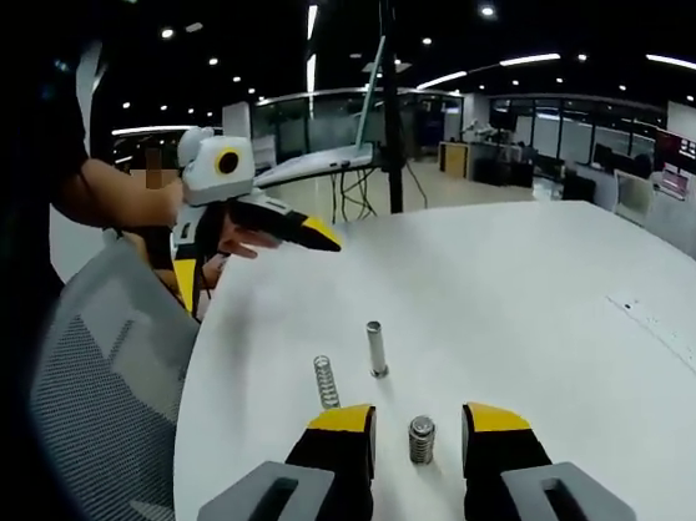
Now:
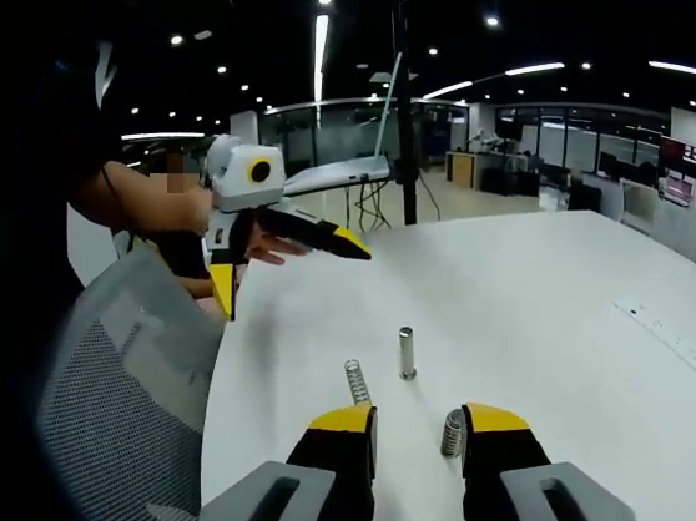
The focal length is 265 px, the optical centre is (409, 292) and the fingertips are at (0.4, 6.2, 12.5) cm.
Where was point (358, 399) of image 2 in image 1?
[325, 398]
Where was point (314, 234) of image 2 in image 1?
[284, 226]
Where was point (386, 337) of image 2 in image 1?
[359, 331]
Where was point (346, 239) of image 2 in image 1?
[315, 231]
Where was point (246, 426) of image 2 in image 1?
[217, 424]
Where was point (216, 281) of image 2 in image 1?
[178, 277]
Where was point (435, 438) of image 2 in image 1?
[408, 441]
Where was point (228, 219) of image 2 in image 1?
[196, 213]
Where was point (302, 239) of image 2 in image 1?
[272, 232]
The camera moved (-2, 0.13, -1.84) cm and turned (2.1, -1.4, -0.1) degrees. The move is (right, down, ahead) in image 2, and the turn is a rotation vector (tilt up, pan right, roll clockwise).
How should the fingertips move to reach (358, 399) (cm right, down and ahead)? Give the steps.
Match in image 1: (325, 398)
Lens distortion: too large to triangulate
Depth ≈ 22.3 cm
Right of the camera ≈ -4.7 cm
Down from the camera ≈ 9.8 cm
Offset = (right, down, depth) - fingertips = (-4.7, 9.8, 22.3) - (0.4, 6.2, 12.5) = (-5.1, 3.6, 9.8) cm
If I closed now, would that point be between the fingertips? no
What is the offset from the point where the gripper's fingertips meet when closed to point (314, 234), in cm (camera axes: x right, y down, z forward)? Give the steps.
Match in image 1: (284, 226)
Lens distortion: too large to triangulate
Depth ≈ 27.0 cm
Right of the camera ≈ -10.3 cm
Down from the camera ≈ -6.2 cm
Offset = (right, down, depth) - fingertips = (-10.3, -6.2, 27.0) - (0.4, 6.2, 12.5) = (-10.7, -12.4, 14.5) cm
If I closed now, would that point be between the fingertips? no
